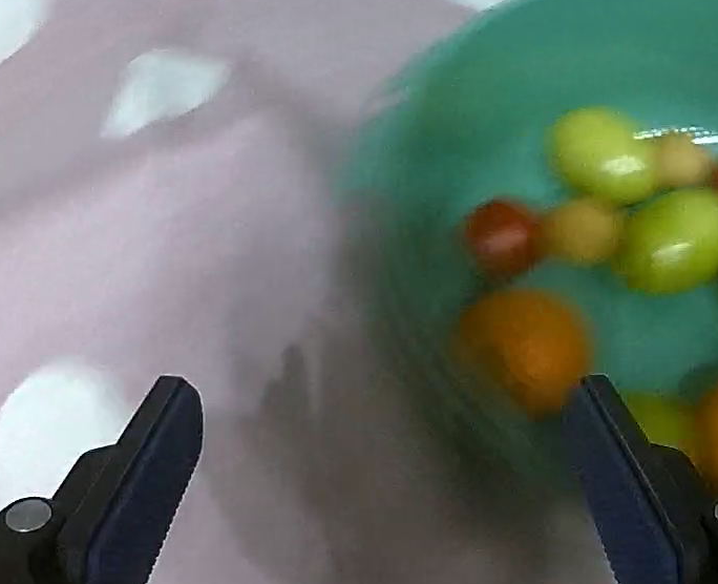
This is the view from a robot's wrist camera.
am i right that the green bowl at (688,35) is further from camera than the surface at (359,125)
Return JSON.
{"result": false}
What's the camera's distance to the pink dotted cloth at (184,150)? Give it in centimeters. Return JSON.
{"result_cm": 25.0}
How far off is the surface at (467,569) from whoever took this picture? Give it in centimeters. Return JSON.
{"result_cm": 15.8}
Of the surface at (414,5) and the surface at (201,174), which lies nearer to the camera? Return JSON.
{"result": "surface at (201,174)"}
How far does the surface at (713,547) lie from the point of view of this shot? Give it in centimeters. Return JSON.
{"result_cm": 6.9}
